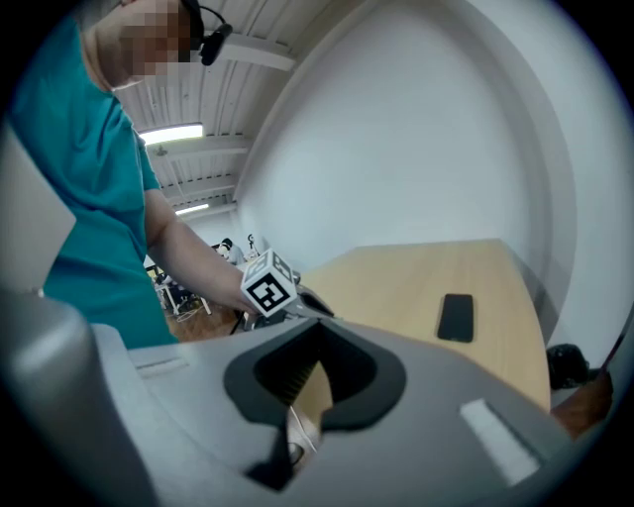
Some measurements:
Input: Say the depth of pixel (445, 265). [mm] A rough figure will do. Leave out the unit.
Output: 467
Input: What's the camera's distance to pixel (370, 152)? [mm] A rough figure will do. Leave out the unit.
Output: 902
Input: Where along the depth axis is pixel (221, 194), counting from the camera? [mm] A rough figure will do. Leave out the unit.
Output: 4483
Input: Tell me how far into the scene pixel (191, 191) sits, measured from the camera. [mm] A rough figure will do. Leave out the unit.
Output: 2887
